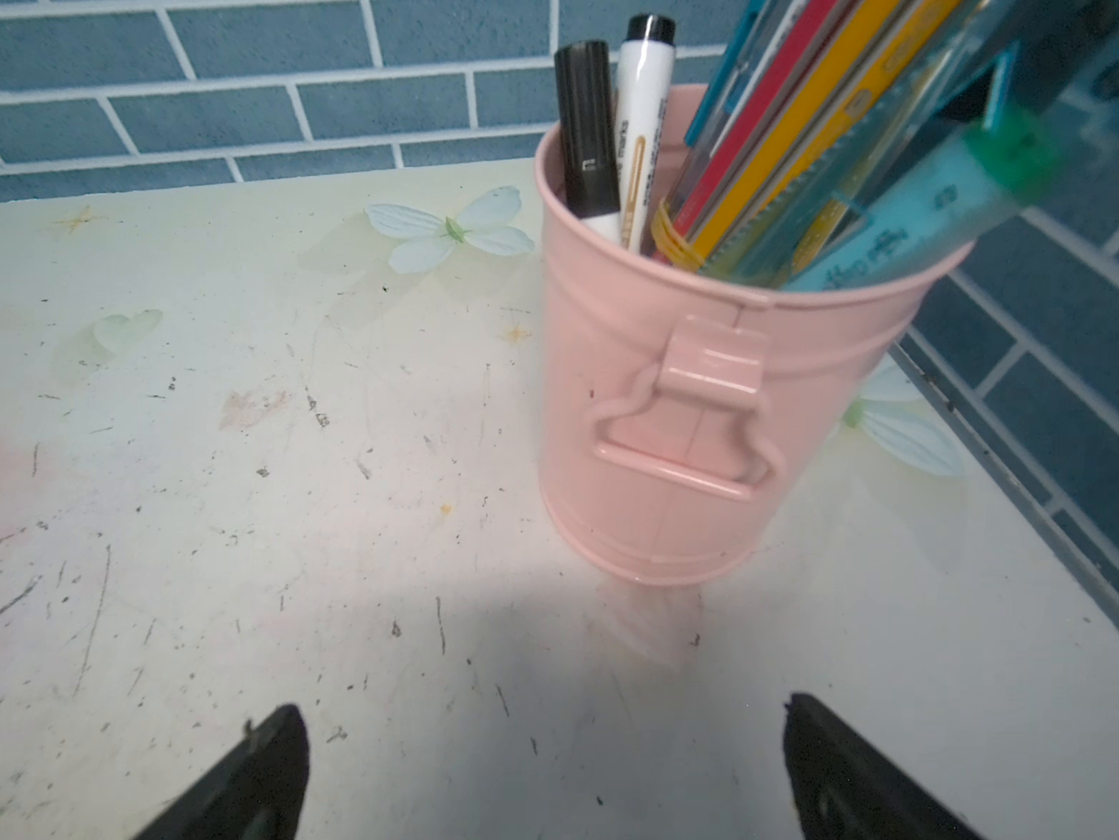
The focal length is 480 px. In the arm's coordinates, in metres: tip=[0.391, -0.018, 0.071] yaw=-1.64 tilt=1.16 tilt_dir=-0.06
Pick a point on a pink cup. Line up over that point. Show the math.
Pink cup: at (670, 416)
Going straight down, the gripper lands at: (539, 773)
Gap right in the picture ≈ 0.030 m
Gap up in the picture ≈ 0.055 m
Picture right, in the arm's axes = (cos(yaw), sin(yaw)) = (cos(-1.64), sin(-1.64)) = (-0.069, -0.998)
Picture up, in the arm's axes = (-sin(yaw), cos(yaw)) = (0.998, -0.069)
Move = gap right * picture right + gap up * picture up = 0.030 * (-0.069, -0.998) + 0.055 * (0.998, -0.069) = (0.053, -0.034) m
Target = tip + move = (0.391, -0.018) + (0.053, -0.034) = (0.444, -0.052) m
Length of the move = sqrt(0.053^2 + (-0.034)^2) = 0.063 m
Lined up before moving (within 0.02 m)? 0.063 >= 0.02, so no
